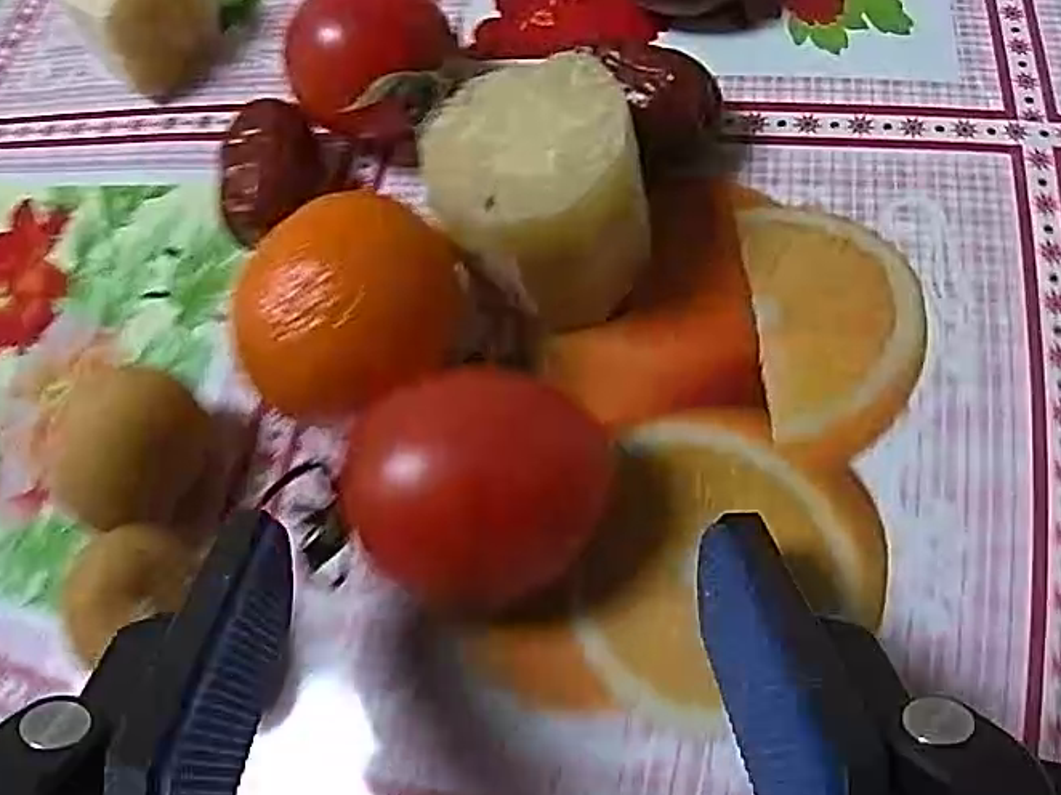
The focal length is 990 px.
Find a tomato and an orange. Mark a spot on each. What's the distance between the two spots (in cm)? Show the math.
Tomato: pixel (476, 481), depth: about 11.7 cm
Orange: pixel (351, 300), depth: about 13.3 cm
Offset in the image plane: about 2.7 cm
Depth offset = 13.3 - 11.7 = 1.6 cm
Straight-line distance = sqrt(offset in the image plane^2 + depth offset^2) = sqrt(2.7^2 + 1.6^2) = 3.1 cm
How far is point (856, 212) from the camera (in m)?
0.154
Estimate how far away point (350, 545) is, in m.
0.146
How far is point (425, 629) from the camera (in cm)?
13.6
